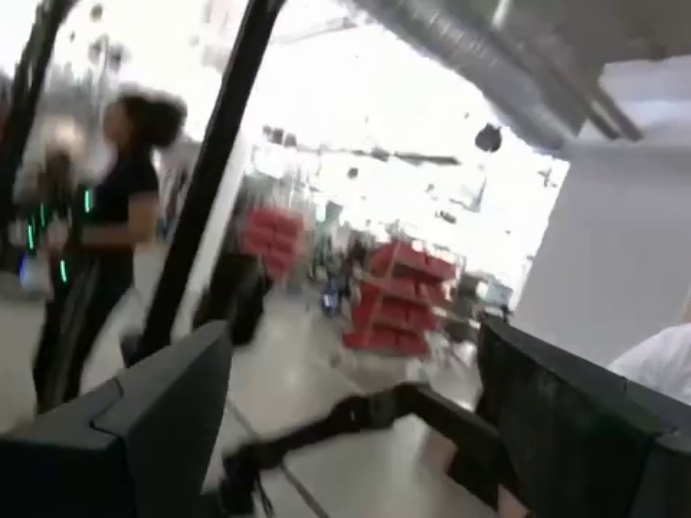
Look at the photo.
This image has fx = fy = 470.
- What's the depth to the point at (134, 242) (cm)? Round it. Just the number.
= 164
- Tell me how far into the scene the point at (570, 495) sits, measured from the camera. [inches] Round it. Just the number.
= 3
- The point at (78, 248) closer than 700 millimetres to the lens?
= No
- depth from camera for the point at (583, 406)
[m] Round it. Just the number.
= 0.07
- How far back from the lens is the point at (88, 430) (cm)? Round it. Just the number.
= 6
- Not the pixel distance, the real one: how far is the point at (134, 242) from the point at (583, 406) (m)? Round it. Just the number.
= 1.76
